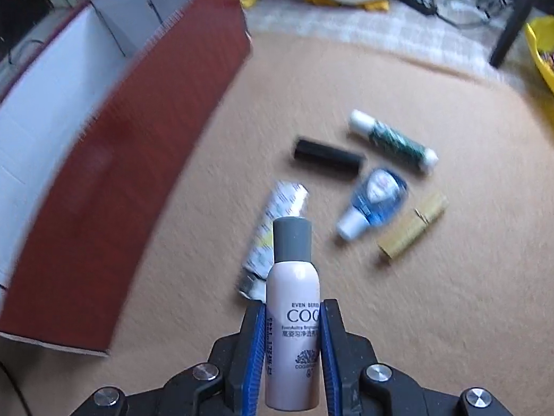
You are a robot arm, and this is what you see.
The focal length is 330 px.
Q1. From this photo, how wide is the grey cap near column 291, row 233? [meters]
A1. 0.014 m

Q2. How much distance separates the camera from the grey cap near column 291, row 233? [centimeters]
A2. 11.9 cm

